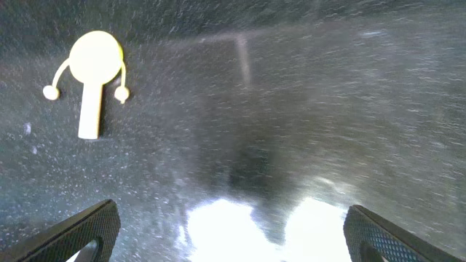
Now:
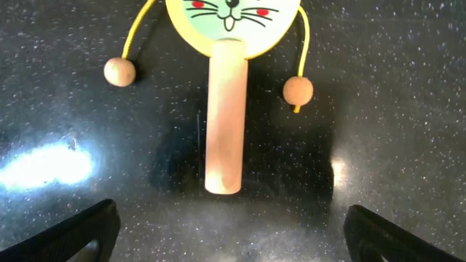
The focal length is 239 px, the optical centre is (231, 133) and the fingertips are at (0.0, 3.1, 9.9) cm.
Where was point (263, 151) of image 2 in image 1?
[114, 123]
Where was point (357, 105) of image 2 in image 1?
[151, 98]
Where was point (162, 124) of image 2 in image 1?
[69, 115]
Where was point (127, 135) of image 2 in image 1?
[53, 122]
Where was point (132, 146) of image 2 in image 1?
[54, 127]
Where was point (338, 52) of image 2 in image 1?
[142, 77]
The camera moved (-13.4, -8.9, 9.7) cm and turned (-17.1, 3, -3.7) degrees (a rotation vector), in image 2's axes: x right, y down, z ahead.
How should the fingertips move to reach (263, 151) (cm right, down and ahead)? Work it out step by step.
In image 1: (114, 123)
Lens distortion: small
Without the rotation = (114, 123) rotated by (17.1, -3, 3.7) degrees = (93, 38)
Shift in x = 93 - 263 = -170 px
Pixels from centre = 93 - 231 = -138 px
Depth = (focal length * move right - pixels from centre * move ahead) / shift = (239 * (-13.4) - (-138) * 9.7) / (-170) = (-3202.6 - (-1338.6)) / (-170) = -1864 / (-170) = 11.0 cm
Right of the camera = (x - centre x) * depth / focal length = (263 - 231) * 11.0 / 239 = 1.5 cm
Down from the camera = (y - centre y) * depth / focal length = (151 - 133) * 11.0 / 239 = 0.8 cm
Offset = (right, down, depth) - fingertips = (1.5, 0.8, 11.0) - (0.0, 3.1, 9.9) = (1.5, -2.3, 1.1) cm
If I closed now, would that point be between the fingertips? no
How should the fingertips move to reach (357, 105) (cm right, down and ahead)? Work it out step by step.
In image 1: (151, 98)
Lens distortion: small
Without the rotation = (151, 98) rotated by (17.1, -3, 3.7) degrees = (133, 11)
Shift in x = 133 - 357 = -224 px
Pixels from centre = 133 - 231 = -98 px
Depth = (focal length * move right - pixels from centre * move ahead) / shift = (239 * (-13.4) - (-98) * 9.7) / (-224) = (-3202.6 - (-950.6)) / (-224) = -2252 / (-224) = 10.1 cm
Right of the camera = (x - centre x) * depth / focal length = (357 - 231) * 10.1 / 239 = 5.3 cm
Down from the camera = (y - centre y) * depth / focal length = (105 - 133) * 10.1 / 239 = -1.2 cm
Offset = (right, down, depth) - fingertips = (5.3, -1.2, 10.1) - (0.0, 3.1, 9.9) = (5.3, -4.3, 0.2) cm
If I closed now, would that point be between the fingertips? no
